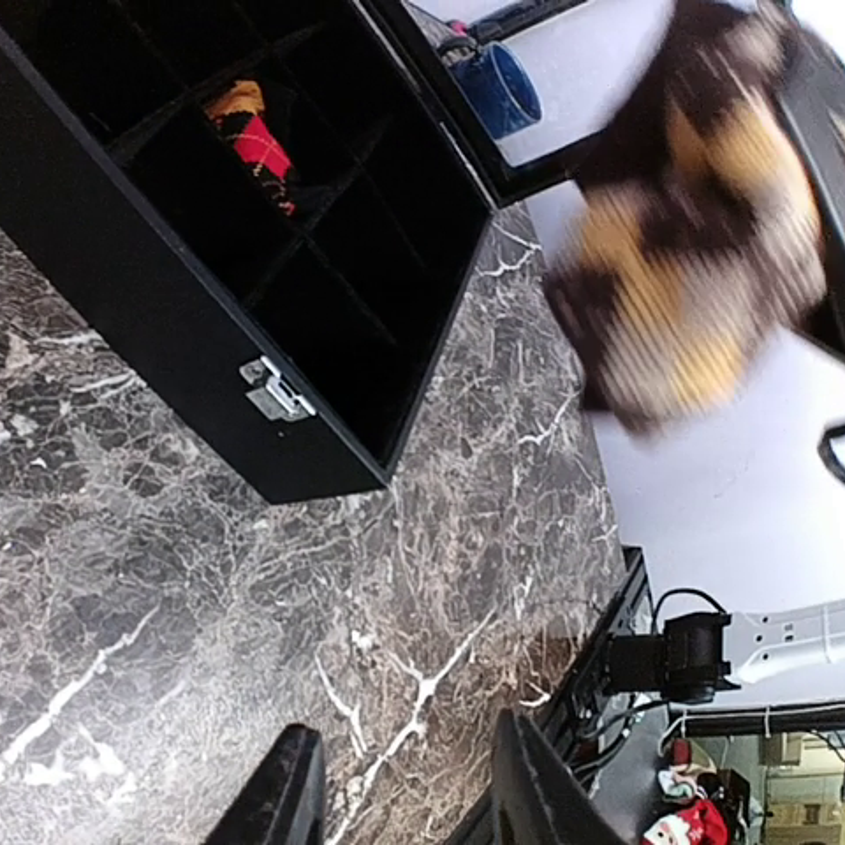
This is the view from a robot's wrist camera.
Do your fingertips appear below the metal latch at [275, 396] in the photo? Yes.
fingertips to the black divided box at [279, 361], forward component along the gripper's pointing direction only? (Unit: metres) That'd be 0.146 metres.
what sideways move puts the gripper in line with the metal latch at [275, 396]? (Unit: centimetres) 4.7 centimetres to the left, more or less.
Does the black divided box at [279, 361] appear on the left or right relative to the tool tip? Left!
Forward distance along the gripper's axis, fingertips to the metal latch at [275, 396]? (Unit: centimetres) The metal latch at [275, 396] is 14.3 centimetres ahead.
